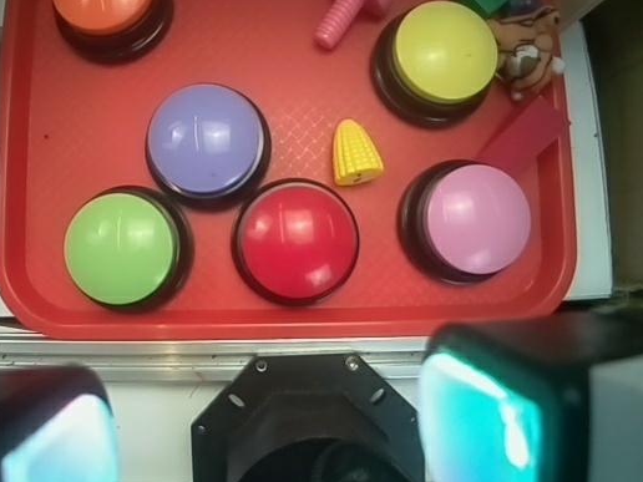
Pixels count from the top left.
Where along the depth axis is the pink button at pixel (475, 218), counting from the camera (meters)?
The image puts the pink button at pixel (475, 218) at a depth of 0.276 m.
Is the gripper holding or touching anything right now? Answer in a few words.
No, nothing is held.
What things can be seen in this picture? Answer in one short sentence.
A red tray holds several round coloured buttons, a toy corn cob, a pink bolt, a red block, a green piece and a small brown toy animal, with parts of a gripper below.
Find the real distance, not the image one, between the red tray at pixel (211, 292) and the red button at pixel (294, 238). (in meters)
A string stretched from the red tray at pixel (211, 292) to the red button at pixel (294, 238) would measure 0.076 m.
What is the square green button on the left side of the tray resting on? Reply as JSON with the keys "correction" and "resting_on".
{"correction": "The green button is round, not square.", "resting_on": "a black base"}
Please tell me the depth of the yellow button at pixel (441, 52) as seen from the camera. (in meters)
Measured from the camera, the yellow button at pixel (441, 52) is 0.271 m away.
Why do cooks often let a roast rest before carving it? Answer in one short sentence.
Resting helps the meat keep more of its juices when it is cut.
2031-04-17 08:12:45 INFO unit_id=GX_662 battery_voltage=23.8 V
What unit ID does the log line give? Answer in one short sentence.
The unit ID in the log line is GX_662.
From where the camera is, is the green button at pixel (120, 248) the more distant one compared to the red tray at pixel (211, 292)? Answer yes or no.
No
